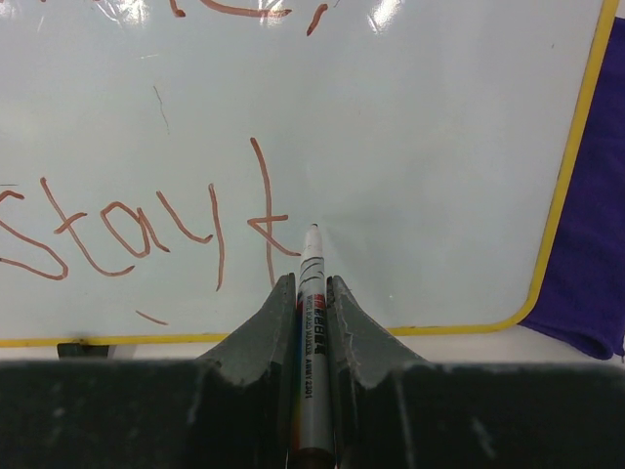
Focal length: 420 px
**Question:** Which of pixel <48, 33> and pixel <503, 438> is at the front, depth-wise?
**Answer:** Pixel <503, 438>.

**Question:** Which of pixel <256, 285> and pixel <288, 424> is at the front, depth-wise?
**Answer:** Pixel <288, 424>.

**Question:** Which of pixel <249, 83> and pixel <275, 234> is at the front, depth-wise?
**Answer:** Pixel <249, 83>.

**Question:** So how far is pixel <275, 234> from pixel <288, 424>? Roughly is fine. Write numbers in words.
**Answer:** One hundred fifty-six millimetres.

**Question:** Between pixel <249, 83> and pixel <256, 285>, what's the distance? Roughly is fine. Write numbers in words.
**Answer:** One hundred seventeen millimetres.

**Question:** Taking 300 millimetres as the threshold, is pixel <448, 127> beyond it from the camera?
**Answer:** No.

